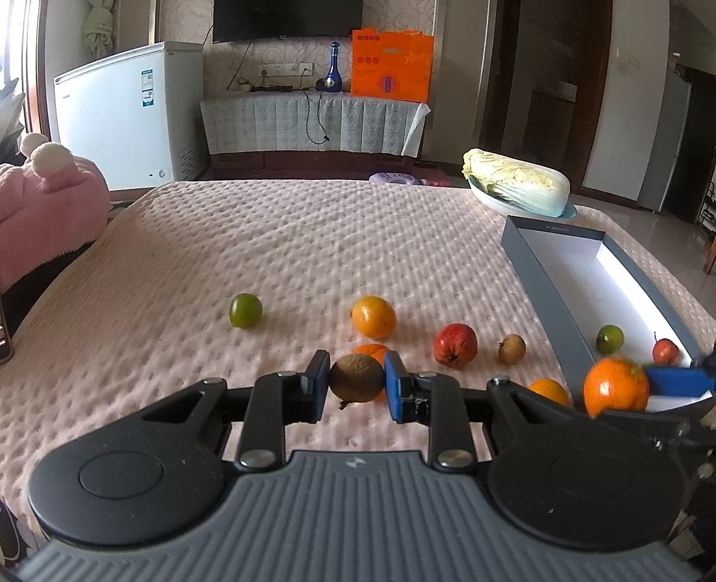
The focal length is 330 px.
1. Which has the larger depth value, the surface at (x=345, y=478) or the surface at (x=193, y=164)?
the surface at (x=193, y=164)
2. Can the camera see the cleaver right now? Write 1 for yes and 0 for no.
0
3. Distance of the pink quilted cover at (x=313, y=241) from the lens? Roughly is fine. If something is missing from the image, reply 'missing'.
39 cm
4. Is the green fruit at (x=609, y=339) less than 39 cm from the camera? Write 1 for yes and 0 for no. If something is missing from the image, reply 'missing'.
1
